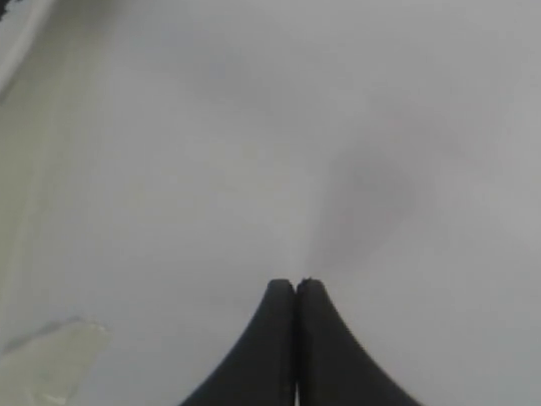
(1) The point at (161, 107) — depth?
Solution: 13.8cm.
(2) How far does the point at (434, 314) lie from the point of view of this shot?
Solution: 15.0cm.
(3) Camera-to-point at (485, 363) range?
Solution: 15.2cm.
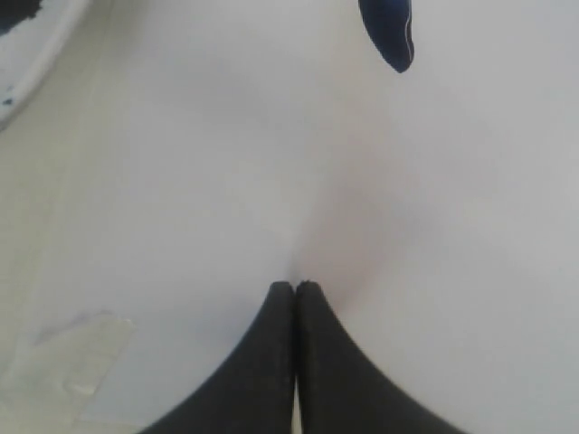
(4) The point at (490, 202) — depth?
Solution: 14.9cm.
(5) How far does the point at (230, 259) lie from the point of view of this shot?
Solution: 12.7cm.
(6) Camera-to-point at (553, 204) range?
Solution: 15.4cm.
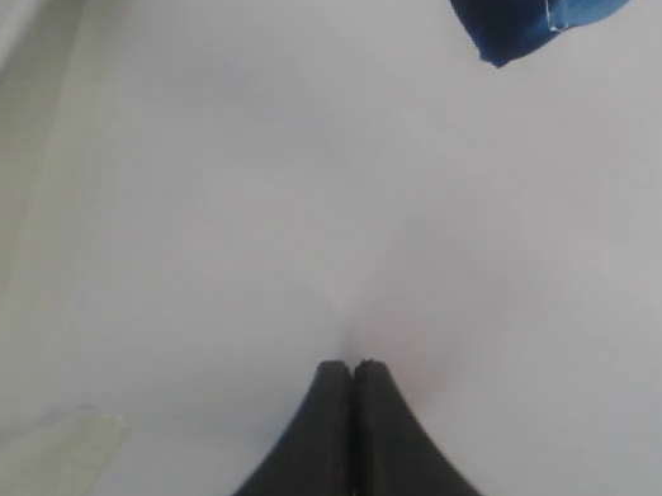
(7) The point at (610, 156) — depth?
Solution: 14.8cm.
(8) How far does the point at (226, 346) lie from the point of view of this shot?
Solution: 12.6cm.
(9) Camera-to-point at (329, 213) range?
Solution: 13.2cm.
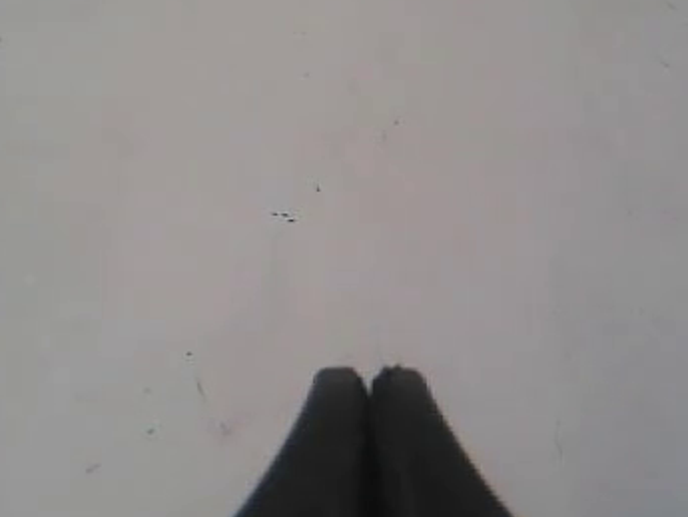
(10) The point at (110, 284) — depth?
Solution: 31.3cm.
(11) How far does the point at (266, 264) lie from the point of view of this shot?
Solution: 31.3cm.
(12) Camera-to-point at (320, 350) range?
Solution: 29.0cm.
